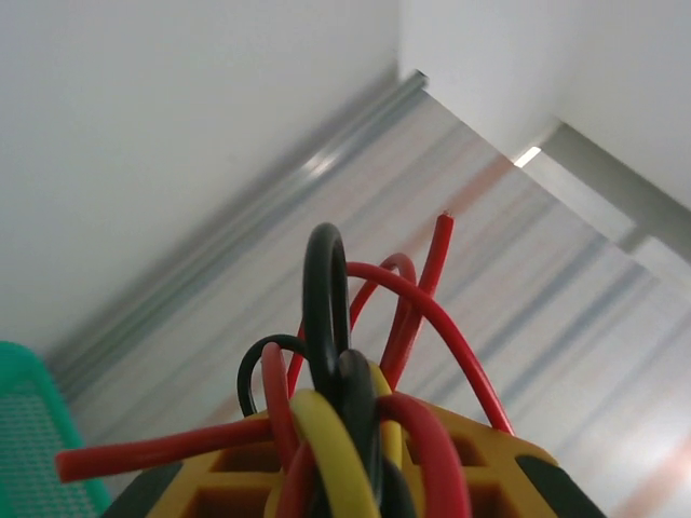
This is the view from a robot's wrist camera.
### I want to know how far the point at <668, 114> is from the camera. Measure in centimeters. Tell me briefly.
Around 115.5 cm.

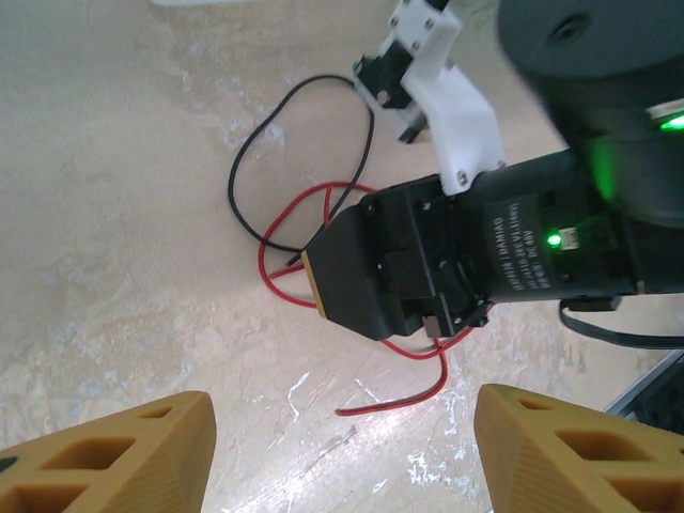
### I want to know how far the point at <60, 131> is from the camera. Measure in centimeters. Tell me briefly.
Around 23.3 cm.

